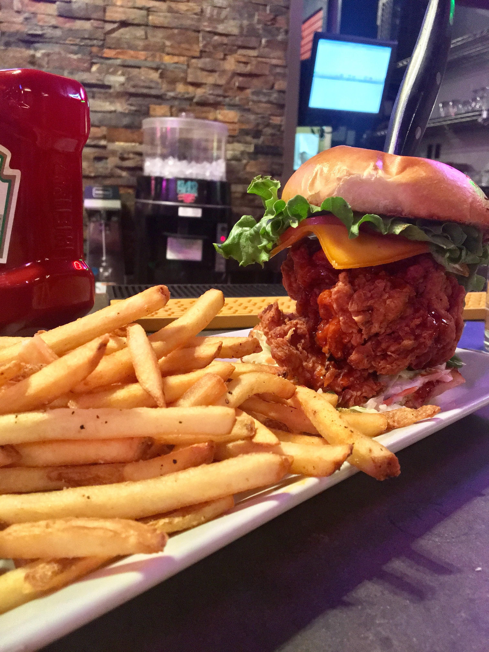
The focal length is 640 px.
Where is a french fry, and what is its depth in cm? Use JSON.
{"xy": [143, 397], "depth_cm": 28.2}
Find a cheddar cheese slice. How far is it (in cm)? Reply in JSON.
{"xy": [353, 246], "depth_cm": 36.2}
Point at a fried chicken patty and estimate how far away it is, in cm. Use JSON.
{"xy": [362, 321], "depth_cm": 36.4}
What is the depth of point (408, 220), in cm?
36.6
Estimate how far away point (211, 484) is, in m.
0.264
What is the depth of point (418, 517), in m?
0.298
